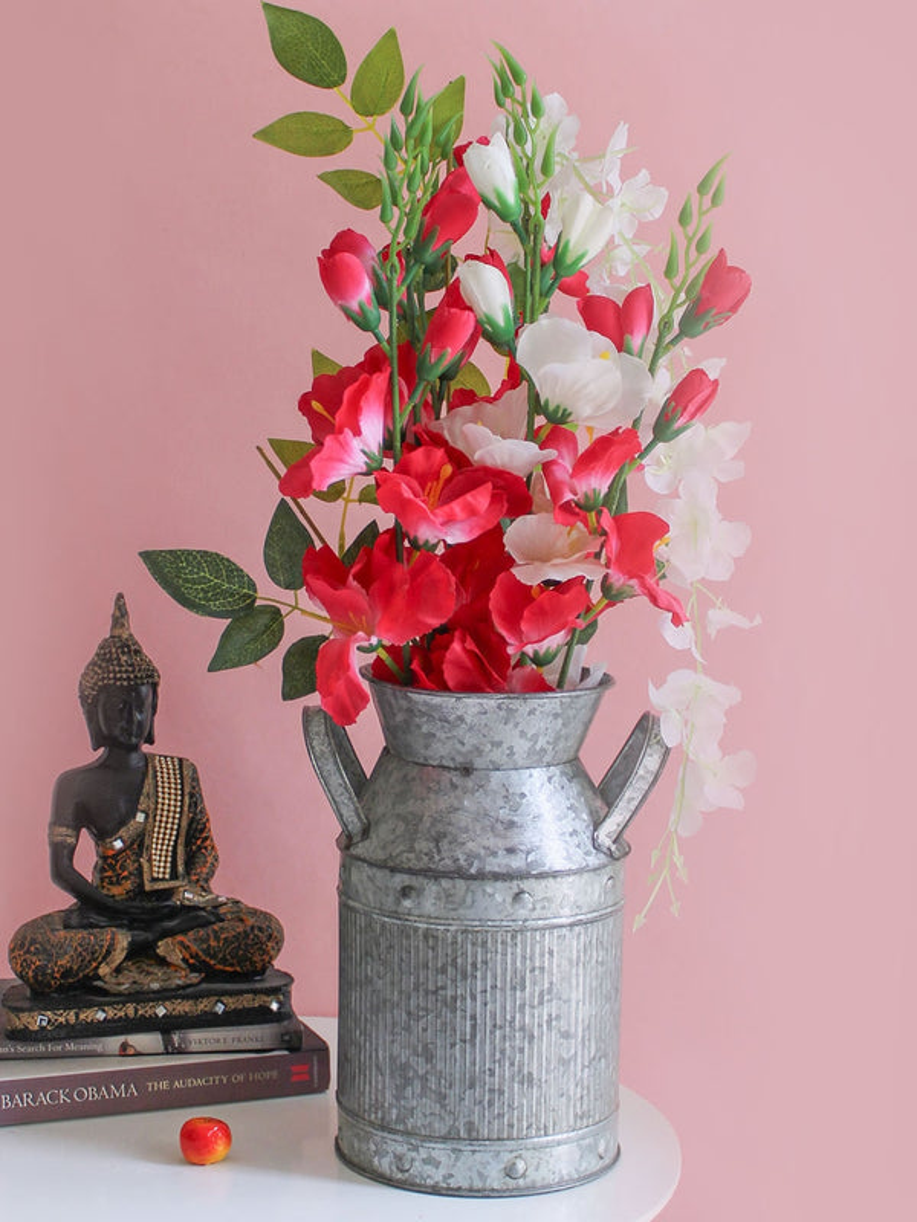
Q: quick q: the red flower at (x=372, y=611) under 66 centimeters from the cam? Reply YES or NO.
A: NO
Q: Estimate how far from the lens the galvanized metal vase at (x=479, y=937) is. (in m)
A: 1.164 meters or so.
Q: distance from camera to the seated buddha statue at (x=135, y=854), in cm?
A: I'd say 133.3 centimeters.
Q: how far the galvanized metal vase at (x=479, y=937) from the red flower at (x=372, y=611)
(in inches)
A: Approximately 6.6 inches.
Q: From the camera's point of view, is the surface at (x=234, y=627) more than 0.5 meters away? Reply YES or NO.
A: YES
